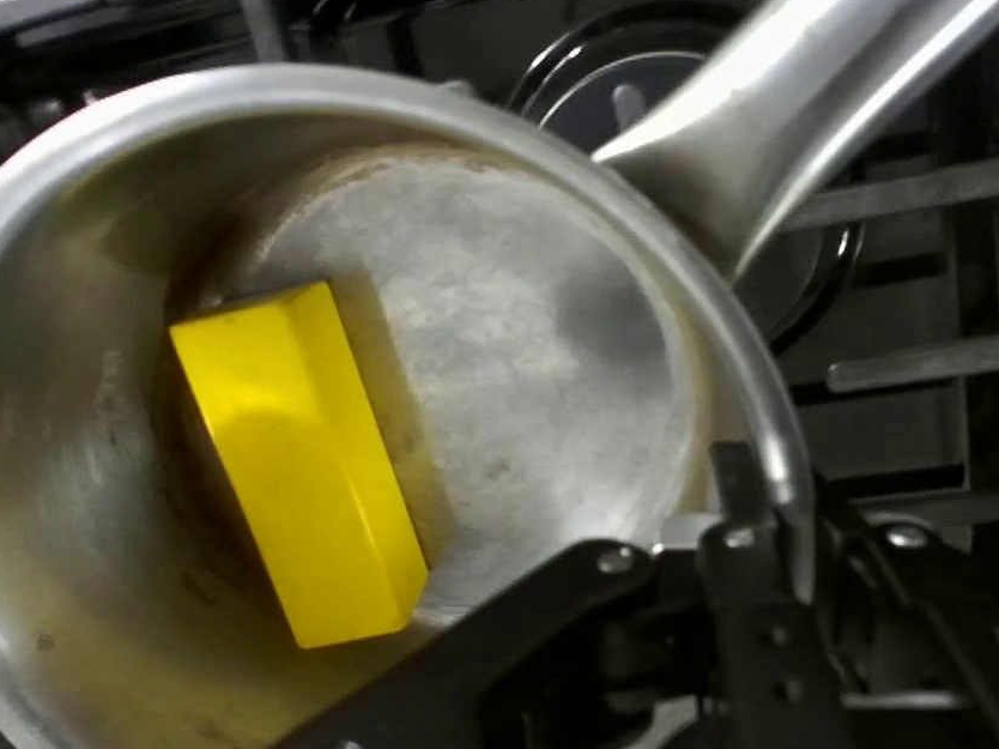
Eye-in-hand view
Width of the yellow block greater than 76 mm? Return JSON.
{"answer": false}

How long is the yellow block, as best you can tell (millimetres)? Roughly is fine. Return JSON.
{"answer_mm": 82}

